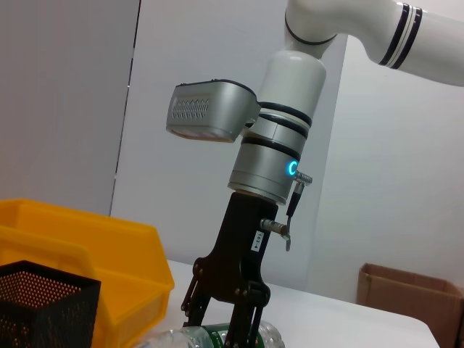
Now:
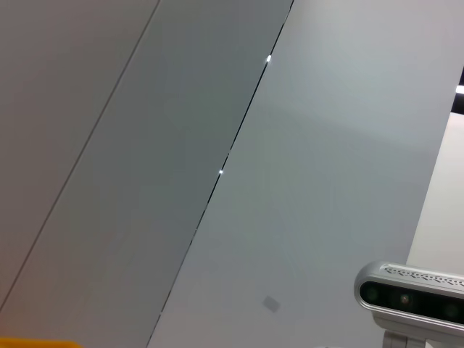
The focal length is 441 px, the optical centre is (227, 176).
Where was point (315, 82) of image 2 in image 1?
out of view
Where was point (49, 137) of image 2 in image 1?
out of view
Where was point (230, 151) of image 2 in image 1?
out of view
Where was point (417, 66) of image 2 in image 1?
out of view
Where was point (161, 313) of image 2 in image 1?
[118, 161]
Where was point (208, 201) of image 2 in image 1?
[135, 39]
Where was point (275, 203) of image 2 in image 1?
[205, 24]
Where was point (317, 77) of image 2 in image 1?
out of view
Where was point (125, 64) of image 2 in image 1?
out of view
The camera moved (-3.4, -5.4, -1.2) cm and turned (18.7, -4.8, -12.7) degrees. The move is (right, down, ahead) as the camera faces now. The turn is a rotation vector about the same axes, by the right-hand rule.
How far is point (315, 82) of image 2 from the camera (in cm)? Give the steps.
In image 1: out of view, so can't triangulate
Estimated depth ≈ 97.1 cm
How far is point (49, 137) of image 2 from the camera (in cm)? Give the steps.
In image 1: out of view, so can't triangulate
Estimated depth ≈ 50.3 cm
